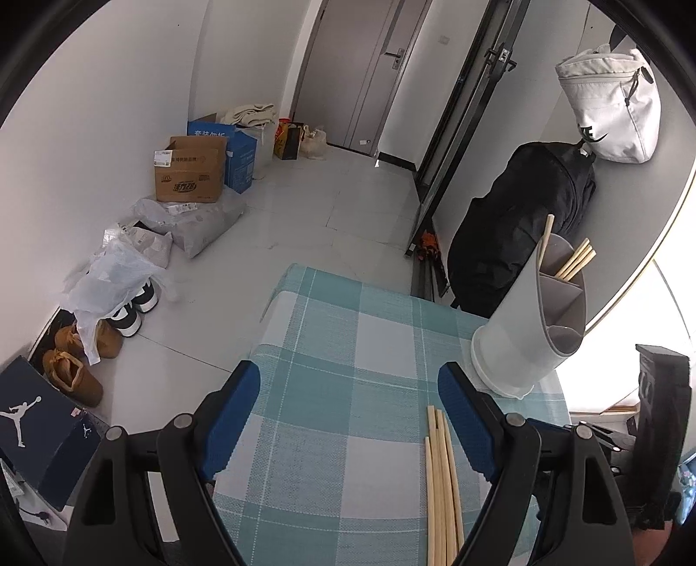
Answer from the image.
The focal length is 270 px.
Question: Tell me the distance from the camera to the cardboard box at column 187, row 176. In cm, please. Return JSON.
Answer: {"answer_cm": 76.3}

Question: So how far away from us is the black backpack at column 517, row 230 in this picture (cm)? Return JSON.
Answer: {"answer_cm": 42.9}

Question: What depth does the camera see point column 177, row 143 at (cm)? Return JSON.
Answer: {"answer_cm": 76.1}

